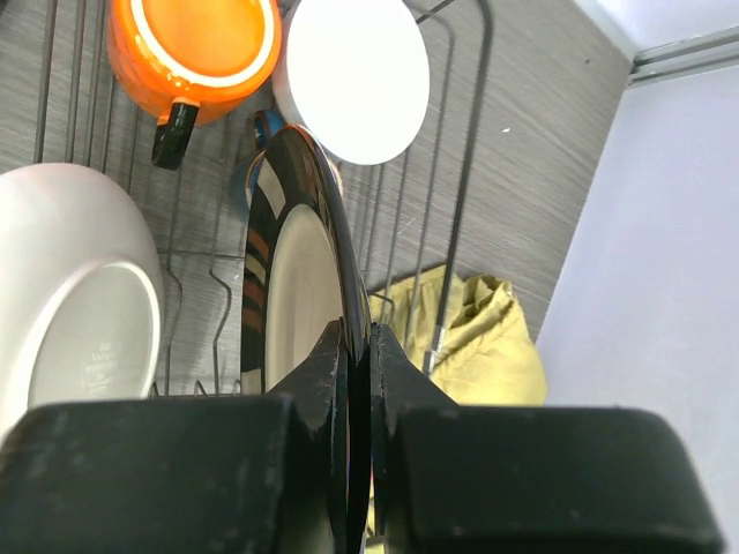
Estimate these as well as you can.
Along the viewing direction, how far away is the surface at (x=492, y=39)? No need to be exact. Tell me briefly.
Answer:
The depth of the surface at (x=492, y=39) is 18 in.
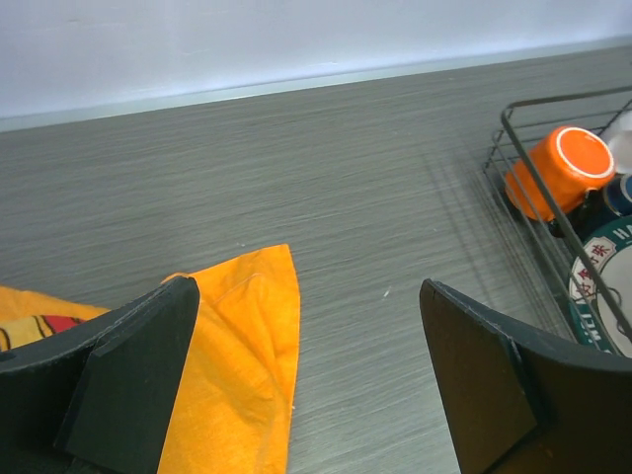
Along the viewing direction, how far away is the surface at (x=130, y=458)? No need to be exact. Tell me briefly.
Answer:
The depth of the surface at (x=130, y=458) is 4 in.
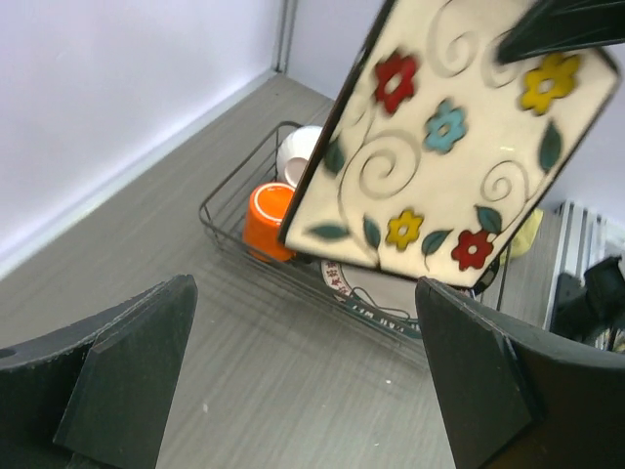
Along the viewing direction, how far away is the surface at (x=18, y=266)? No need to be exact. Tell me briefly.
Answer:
The depth of the surface at (x=18, y=266) is 20 in.
